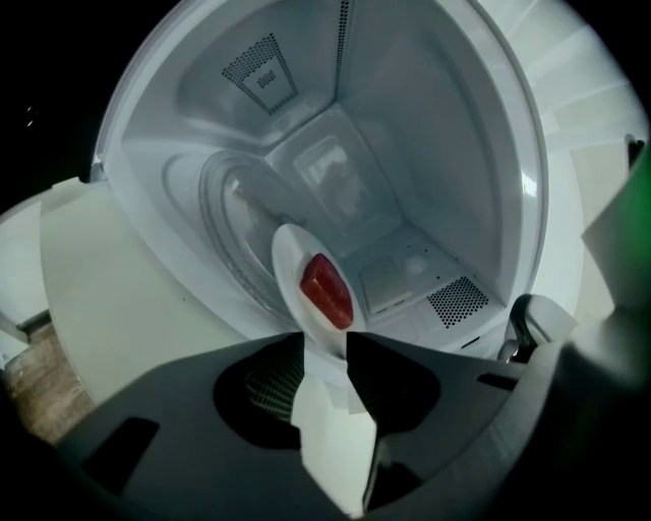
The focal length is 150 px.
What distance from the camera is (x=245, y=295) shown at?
0.256 ft

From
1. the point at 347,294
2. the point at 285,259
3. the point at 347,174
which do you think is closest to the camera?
the point at 285,259

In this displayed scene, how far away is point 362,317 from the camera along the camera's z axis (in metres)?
0.175

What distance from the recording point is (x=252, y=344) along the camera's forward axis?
0.073 meters

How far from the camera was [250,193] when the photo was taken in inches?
5.21

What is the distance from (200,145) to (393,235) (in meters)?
0.309

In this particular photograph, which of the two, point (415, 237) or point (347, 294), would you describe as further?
point (415, 237)

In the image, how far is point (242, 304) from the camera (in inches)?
3.06

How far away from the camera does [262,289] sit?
0.293 ft

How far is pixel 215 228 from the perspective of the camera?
0.258 ft

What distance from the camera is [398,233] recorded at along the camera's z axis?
27.8 centimetres

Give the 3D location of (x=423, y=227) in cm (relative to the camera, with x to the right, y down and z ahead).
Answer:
(15.7, -5.2, 22.5)

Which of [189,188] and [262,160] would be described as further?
[262,160]

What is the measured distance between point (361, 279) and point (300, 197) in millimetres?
183

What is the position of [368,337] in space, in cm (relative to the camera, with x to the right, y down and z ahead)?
(2.5, 4.6, 8.4)

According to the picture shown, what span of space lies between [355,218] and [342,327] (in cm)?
23.1

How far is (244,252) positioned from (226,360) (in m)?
0.062

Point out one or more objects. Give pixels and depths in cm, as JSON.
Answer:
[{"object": "small white plate", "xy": [292, 255], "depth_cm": 12.4}]
